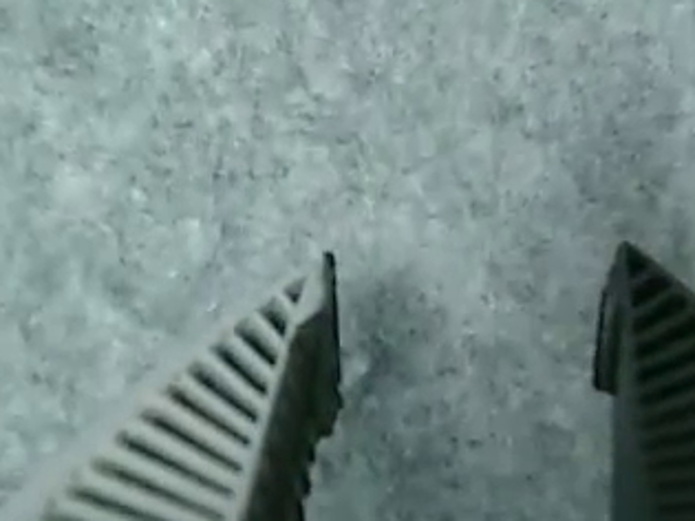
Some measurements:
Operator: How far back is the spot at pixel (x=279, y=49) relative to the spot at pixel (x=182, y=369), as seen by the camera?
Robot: about 4cm
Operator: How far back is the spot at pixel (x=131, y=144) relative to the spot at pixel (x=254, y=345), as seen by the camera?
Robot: about 3cm
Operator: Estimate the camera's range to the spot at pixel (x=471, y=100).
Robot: about 15cm
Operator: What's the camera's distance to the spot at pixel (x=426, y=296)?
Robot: about 15cm
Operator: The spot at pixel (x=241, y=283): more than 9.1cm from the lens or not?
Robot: yes
